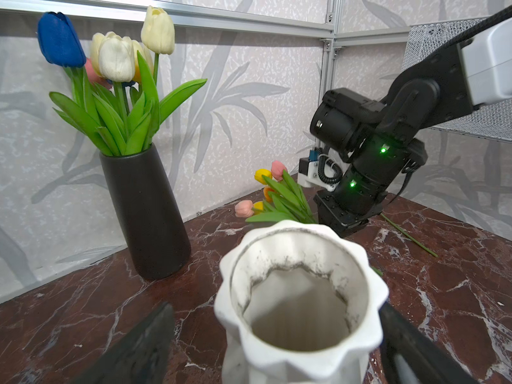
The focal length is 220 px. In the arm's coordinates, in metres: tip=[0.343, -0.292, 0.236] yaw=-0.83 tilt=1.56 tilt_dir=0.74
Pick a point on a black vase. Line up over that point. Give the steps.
Black vase: pixel (137, 179)
Where the gripper would land: below the picture
Error right in the picture ~ -0.188 m
Error up in the picture ~ 0.215 m
Picture right, in the arm's axes = (cos(yaw), sin(yaw)) = (cos(-0.83), sin(-0.83)) = (0.675, -0.738)
Picture up, in the arm's axes = (-sin(yaw), cos(yaw)) = (0.738, 0.675)
Move = error right * picture right + error up * picture up = -0.188 * (0.675, -0.738) + 0.215 * (0.738, 0.675) = (0.032, 0.284) m
Target = tip + move = (0.343, -0.292) + (0.032, 0.284) = (0.375, -0.008) m
Length of the move = sqrt(0.032**2 + 0.284**2) = 0.286 m
Lined up before the move (within 0.02 m)? 0.286 >= 0.02, so no
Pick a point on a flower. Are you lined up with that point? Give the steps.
Flower: pixel (58, 39)
Where the gripper would land: below the picture
Error right in the picture ~ -0.202 m
Error up in the picture ~ 0.188 m
Picture right, in the arm's axes = (cos(yaw), sin(yaw)) = (cos(-0.83), sin(-0.83)) = (0.675, -0.738)
Picture up, in the arm's axes = (-sin(yaw), cos(yaw)) = (0.738, 0.675)
Move = error right * picture right + error up * picture up = -0.202 * (0.675, -0.738) + 0.188 * (0.738, 0.675) = (0.002, 0.276) m
Target = tip + move = (0.343, -0.292) + (0.002, 0.276) = (0.345, -0.016) m
Length of the move = sqrt(0.002**2 + 0.276**2) = 0.276 m
Lined up (within 0.02 m)? 0.276 >= 0.02, so no
